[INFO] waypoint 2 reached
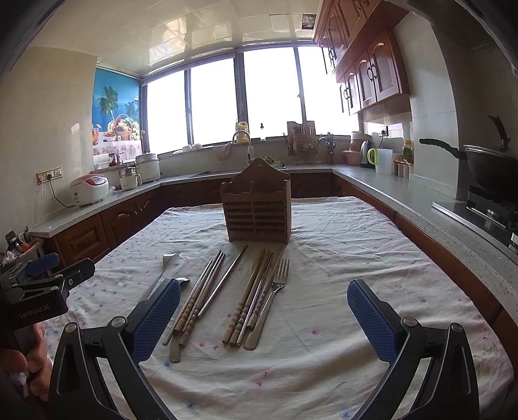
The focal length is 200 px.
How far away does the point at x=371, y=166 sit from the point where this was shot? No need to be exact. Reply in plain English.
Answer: In camera coordinates, the point at x=371, y=166 has a depth of 137 cm.
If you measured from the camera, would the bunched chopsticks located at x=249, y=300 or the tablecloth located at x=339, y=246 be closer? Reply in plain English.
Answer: Between the bunched chopsticks located at x=249, y=300 and the tablecloth located at x=339, y=246, the one that comes first in depth is the bunched chopsticks.
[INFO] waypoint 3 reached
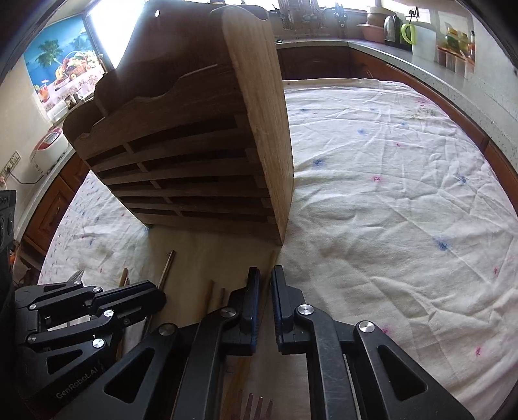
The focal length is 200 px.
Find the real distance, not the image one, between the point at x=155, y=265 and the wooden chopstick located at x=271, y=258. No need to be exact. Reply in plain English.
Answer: Going straight from the point at x=155, y=265 to the wooden chopstick located at x=271, y=258 covers 10 cm.
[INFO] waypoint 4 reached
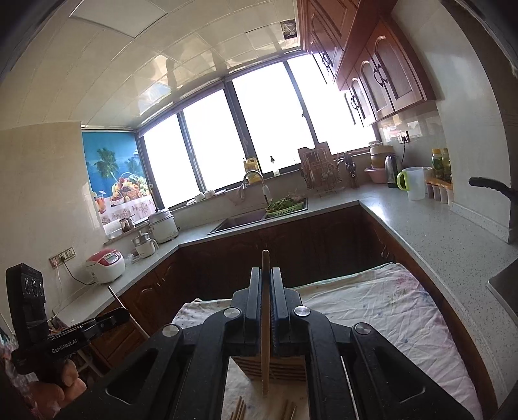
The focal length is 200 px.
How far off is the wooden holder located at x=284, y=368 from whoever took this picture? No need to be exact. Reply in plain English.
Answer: The distance from the camera to the wooden holder located at x=284, y=368 is 27 cm.
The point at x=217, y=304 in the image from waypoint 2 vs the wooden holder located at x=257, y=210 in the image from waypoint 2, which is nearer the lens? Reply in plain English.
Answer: Of the point at x=217, y=304 in the image from waypoint 2 and the wooden holder located at x=257, y=210 in the image from waypoint 2, the camera is closer to the point at x=217, y=304 in the image from waypoint 2.
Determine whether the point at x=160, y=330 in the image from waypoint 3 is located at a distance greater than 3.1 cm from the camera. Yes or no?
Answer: Yes
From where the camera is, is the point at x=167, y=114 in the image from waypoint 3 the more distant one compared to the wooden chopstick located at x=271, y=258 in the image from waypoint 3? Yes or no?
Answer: No
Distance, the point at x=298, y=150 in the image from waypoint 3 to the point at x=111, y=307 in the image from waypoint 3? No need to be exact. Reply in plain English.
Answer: Measured point to point, the point at x=298, y=150 in the image from waypoint 3 and the point at x=111, y=307 in the image from waypoint 3 are 21 cm apart.
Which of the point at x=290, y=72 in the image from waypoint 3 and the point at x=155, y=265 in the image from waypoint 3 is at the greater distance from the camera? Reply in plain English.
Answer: Comparing the point at x=290, y=72 in the image from waypoint 3 with the point at x=155, y=265 in the image from waypoint 3, the object at greater depth is the point at x=290, y=72 in the image from waypoint 3.
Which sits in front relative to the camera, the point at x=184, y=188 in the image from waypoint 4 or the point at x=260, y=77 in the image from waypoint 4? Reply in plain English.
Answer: Looking at the point at x=184, y=188 in the image from waypoint 4 and the point at x=260, y=77 in the image from waypoint 4, what sits nearer the lens is the point at x=260, y=77 in the image from waypoint 4.
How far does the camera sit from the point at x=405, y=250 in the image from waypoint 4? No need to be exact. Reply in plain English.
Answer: The distance between the lens and the point at x=405, y=250 in the image from waypoint 4 is 55 cm.
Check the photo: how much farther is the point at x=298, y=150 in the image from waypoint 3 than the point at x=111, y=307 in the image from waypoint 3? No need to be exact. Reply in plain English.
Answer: The depth gap between the point at x=111, y=307 in the image from waypoint 3 and the farther point at x=298, y=150 in the image from waypoint 3 is 10 cm.
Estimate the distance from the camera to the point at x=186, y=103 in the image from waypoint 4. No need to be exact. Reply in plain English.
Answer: From the look of it, the point at x=186, y=103 in the image from waypoint 4 is 189 cm from the camera.
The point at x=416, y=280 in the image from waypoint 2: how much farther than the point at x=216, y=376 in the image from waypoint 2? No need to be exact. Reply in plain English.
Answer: Behind the point at x=216, y=376 in the image from waypoint 2, at a greater camera distance, sits the point at x=416, y=280 in the image from waypoint 2, by 9 cm.
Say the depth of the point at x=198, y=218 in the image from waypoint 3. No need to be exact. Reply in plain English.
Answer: From the look of it, the point at x=198, y=218 in the image from waypoint 3 is 14 cm from the camera.
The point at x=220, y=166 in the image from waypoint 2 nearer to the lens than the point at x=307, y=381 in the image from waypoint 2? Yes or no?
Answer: No
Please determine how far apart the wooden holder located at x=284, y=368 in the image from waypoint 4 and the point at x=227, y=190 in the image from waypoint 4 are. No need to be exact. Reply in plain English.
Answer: The distance from the wooden holder located at x=284, y=368 in the image from waypoint 4 to the point at x=227, y=190 in the image from waypoint 4 is 196 cm.
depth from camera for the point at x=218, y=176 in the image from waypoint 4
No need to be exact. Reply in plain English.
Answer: In camera coordinates, the point at x=218, y=176 in the image from waypoint 4 has a depth of 214 cm.
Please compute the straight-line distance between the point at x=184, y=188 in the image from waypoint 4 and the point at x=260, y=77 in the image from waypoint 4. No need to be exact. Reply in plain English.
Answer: In the real scene, the point at x=184, y=188 in the image from waypoint 4 and the point at x=260, y=77 in the image from waypoint 4 are separated by 155 cm, point to point.
